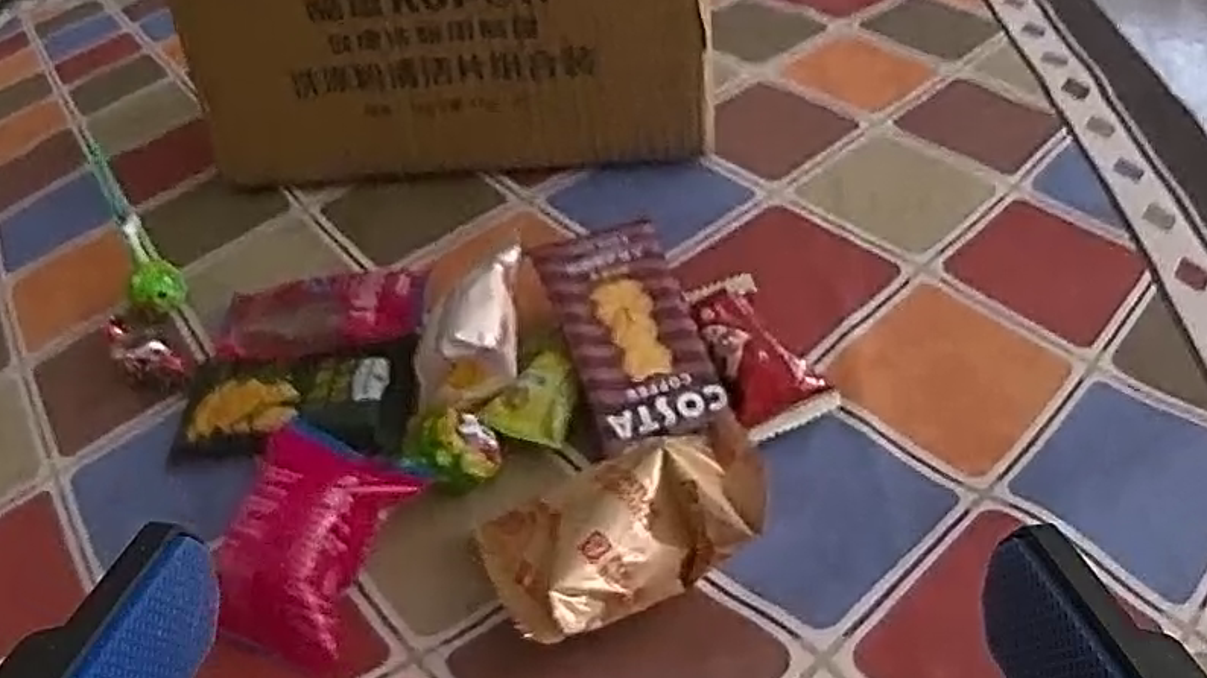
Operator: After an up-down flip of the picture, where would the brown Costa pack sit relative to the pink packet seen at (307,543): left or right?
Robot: right
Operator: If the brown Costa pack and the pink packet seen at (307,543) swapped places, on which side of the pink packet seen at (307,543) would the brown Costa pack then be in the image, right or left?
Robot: left
